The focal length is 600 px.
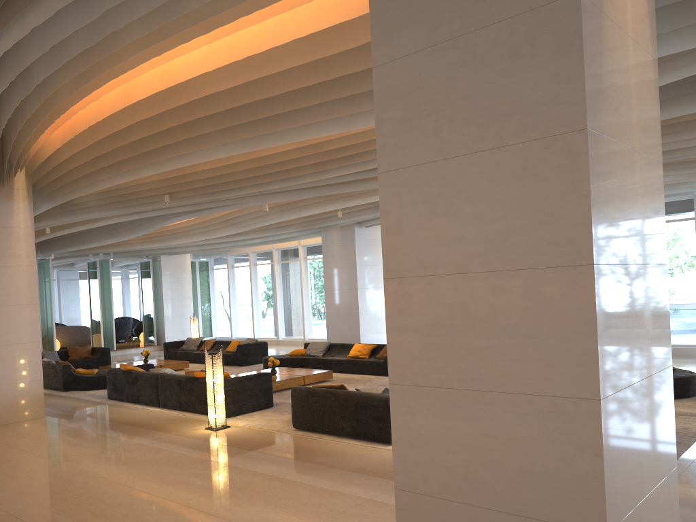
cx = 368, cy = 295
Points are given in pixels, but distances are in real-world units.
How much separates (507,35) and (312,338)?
1829 cm

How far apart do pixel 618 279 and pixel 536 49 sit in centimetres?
120

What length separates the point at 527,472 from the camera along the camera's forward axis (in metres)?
3.03

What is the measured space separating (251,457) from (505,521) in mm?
4243

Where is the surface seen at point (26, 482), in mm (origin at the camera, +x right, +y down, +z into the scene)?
(-3571, 1946, 6292)

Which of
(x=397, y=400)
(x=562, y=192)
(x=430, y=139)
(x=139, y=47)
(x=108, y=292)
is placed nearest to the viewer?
(x=562, y=192)

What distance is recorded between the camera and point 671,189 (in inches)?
496

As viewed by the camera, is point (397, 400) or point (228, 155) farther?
point (228, 155)

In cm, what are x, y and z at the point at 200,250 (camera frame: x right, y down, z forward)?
(-601, -162, 2148)

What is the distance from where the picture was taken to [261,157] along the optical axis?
353 inches

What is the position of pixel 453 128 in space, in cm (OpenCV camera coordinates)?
(45, -90, 323)

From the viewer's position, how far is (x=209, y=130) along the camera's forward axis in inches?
264

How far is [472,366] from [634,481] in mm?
1004

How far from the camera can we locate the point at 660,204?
364 cm

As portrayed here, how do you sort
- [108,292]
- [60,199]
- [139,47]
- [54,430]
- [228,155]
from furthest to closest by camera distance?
[108,292], [60,199], [54,430], [228,155], [139,47]

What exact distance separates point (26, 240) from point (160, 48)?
20.2ft

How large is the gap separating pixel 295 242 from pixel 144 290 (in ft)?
20.9

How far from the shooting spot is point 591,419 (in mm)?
2806

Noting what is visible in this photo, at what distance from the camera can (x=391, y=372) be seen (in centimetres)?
357

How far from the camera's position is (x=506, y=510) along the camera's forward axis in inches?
123

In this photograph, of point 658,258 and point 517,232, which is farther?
point 658,258

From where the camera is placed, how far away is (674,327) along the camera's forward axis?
13.5 meters

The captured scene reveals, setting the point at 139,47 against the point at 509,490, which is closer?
the point at 509,490
